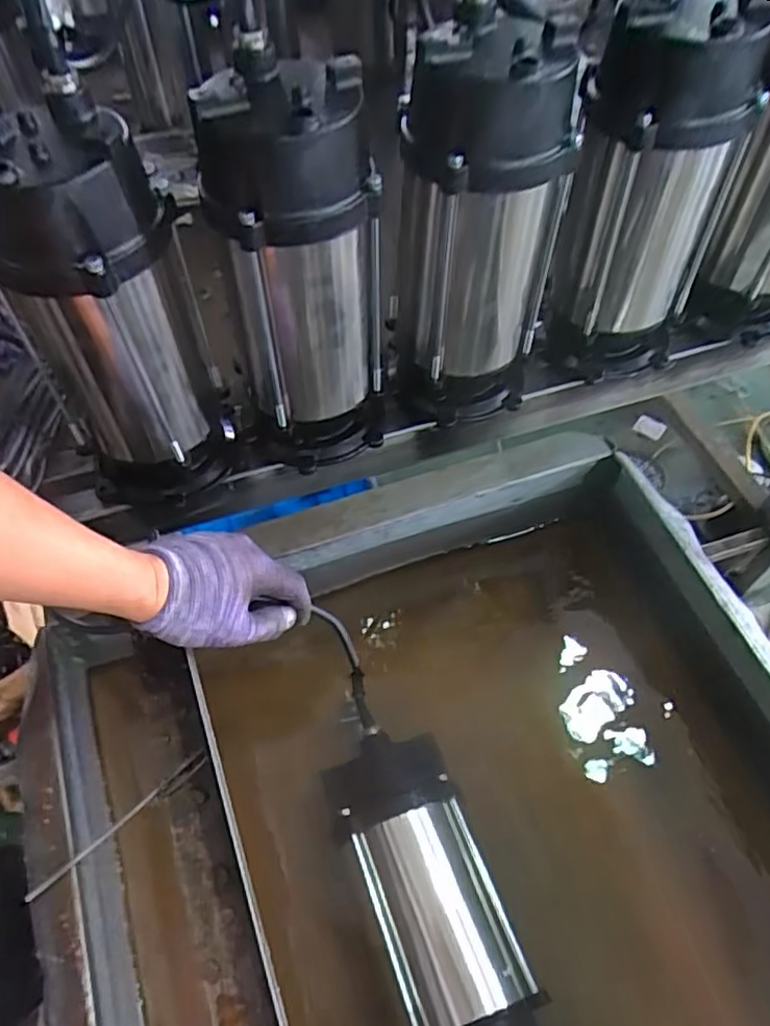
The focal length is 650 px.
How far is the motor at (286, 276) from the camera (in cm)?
54.0
